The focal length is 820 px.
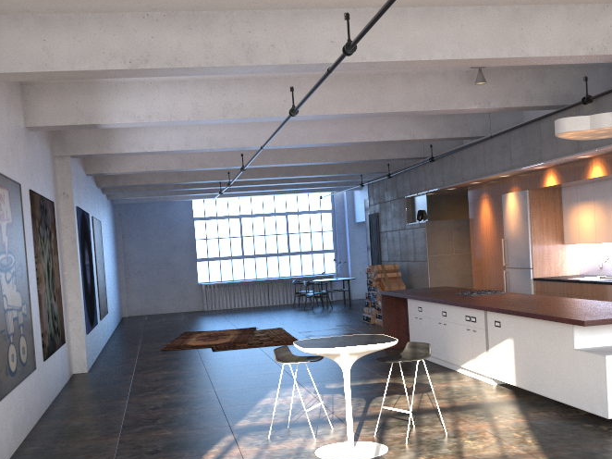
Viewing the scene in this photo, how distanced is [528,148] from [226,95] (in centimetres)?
445

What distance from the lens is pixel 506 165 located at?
1267 centimetres

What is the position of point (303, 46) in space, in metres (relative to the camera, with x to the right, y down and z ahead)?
(-0.02, -1.69, 7.80)

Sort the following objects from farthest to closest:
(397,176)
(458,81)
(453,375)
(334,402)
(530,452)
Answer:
1. (397,176)
2. (458,81)
3. (453,375)
4. (334,402)
5. (530,452)

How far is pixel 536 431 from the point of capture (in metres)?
7.13

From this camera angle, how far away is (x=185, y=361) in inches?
536

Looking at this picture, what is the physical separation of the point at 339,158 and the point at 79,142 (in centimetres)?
564

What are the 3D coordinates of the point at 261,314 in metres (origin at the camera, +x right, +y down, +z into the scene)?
(-1.27, 2.39, 23.03)

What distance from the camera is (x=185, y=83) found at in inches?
413

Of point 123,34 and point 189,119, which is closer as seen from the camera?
point 123,34

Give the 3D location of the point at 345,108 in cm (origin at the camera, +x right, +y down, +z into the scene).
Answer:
(51, -157, 1085)

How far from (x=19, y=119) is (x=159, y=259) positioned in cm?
1652

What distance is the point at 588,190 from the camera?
12321 mm

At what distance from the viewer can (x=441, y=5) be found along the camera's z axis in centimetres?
800

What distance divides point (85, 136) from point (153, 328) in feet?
28.4

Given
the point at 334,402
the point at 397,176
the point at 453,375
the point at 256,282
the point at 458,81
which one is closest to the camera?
the point at 334,402

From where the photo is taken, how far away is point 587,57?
8.43 m

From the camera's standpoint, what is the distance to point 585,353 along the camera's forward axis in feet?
24.0

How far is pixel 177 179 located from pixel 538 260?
357 inches

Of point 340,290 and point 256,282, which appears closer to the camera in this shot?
point 340,290

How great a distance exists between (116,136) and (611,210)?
24.9 ft

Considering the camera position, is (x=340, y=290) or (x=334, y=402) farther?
(x=340, y=290)

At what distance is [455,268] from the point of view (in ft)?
54.6
